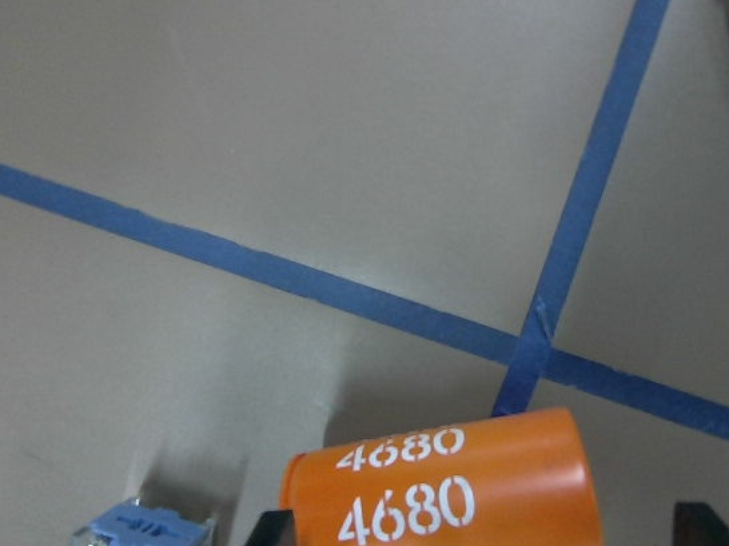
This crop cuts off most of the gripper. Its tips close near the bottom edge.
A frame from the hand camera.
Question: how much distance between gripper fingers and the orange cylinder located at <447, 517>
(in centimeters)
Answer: About 1.2 centimeters.

